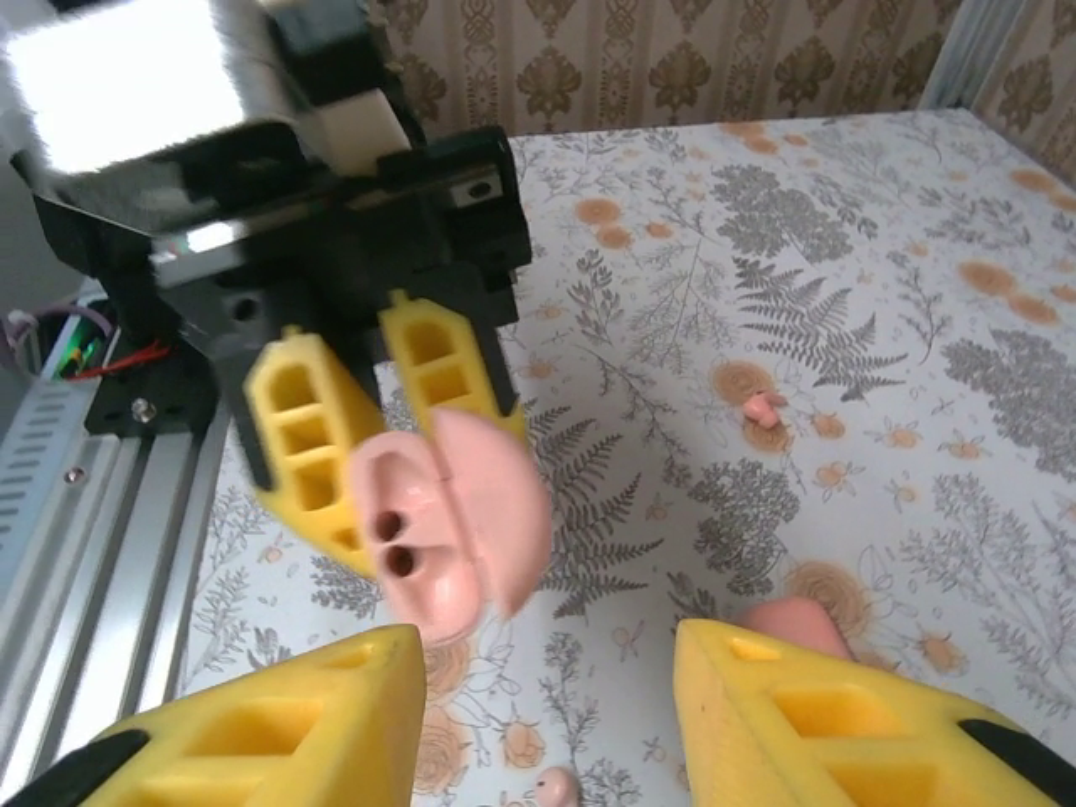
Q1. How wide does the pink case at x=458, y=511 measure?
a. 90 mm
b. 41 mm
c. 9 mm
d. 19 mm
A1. b

